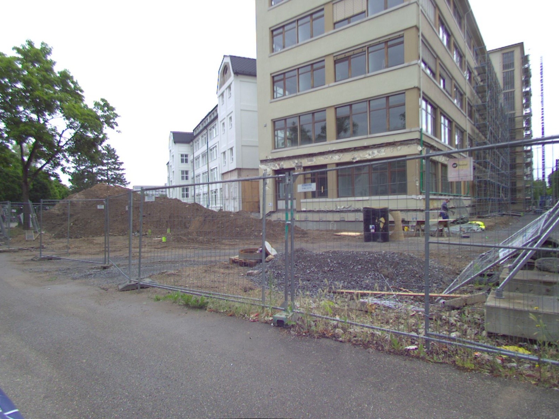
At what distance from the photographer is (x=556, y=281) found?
5.23 m

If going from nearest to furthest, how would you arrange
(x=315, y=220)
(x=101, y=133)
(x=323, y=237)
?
(x=323, y=237) < (x=101, y=133) < (x=315, y=220)

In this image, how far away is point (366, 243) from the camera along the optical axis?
15343 mm

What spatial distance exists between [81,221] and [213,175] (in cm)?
4407

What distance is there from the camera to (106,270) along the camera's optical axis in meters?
9.46

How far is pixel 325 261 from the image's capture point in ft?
24.6

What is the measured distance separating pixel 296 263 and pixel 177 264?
14.1 feet

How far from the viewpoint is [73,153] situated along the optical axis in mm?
19319

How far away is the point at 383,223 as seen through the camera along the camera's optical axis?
601 inches

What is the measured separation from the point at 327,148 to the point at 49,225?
21.2 m

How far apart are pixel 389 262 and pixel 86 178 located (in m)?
81.7

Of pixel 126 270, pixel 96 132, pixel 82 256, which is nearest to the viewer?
pixel 126 270

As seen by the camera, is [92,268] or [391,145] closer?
[92,268]

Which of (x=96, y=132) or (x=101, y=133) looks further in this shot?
(x=101, y=133)

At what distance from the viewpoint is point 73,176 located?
2988 inches

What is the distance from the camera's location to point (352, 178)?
25.8 metres

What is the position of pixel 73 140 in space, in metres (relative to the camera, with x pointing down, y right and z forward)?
(-3.82, -11.75, 19.27)

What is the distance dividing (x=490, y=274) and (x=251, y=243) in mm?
10665

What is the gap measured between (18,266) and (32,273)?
209 centimetres

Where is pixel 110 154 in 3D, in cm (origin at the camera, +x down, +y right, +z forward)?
(-1225, -3840, 7699)

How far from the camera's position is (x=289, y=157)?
94.3 ft

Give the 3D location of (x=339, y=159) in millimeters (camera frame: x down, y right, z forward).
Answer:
(-3606, 4370, 26064)
